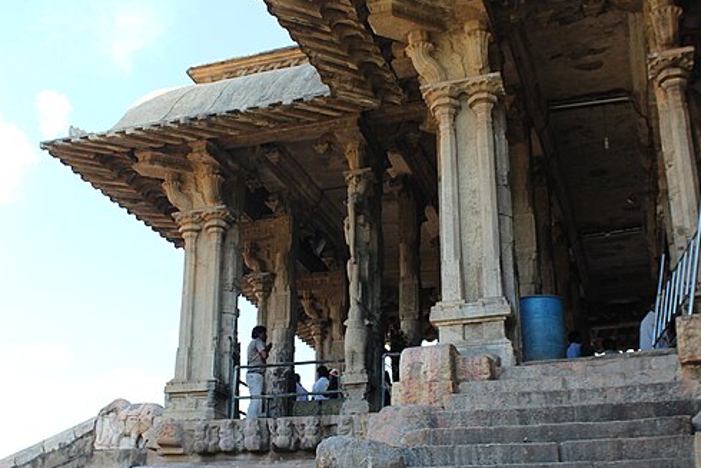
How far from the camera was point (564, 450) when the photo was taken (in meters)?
5.26

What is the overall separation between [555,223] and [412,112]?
3.87m

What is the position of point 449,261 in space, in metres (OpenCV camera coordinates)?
(0.93, 0.26, 8.24)

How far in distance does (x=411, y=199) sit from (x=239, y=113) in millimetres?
3970

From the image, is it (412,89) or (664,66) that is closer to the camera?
(664,66)

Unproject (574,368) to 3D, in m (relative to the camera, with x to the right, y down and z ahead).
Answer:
(1.70, 1.02, 6.71)

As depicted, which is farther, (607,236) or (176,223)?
(607,236)

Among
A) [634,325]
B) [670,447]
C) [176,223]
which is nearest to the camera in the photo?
[670,447]

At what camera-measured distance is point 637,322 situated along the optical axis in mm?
21993

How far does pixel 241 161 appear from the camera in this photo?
12164 millimetres

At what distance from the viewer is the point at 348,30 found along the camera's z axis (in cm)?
921

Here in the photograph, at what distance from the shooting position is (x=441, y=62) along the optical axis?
29.6 feet

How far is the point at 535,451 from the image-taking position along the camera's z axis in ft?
17.5

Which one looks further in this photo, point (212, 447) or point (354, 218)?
point (354, 218)

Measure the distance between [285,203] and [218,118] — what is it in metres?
3.20

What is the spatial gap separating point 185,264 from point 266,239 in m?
3.46

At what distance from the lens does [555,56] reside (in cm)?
1059

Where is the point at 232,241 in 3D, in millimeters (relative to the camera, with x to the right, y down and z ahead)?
(-1585, 97, 11760)

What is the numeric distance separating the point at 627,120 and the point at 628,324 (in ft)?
36.1

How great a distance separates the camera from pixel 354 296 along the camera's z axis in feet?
36.4

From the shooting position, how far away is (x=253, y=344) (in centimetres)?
1240

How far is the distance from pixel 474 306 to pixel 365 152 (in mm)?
4204

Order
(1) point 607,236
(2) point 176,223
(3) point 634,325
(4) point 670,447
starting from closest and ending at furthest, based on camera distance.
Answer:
1. (4) point 670,447
2. (2) point 176,223
3. (1) point 607,236
4. (3) point 634,325
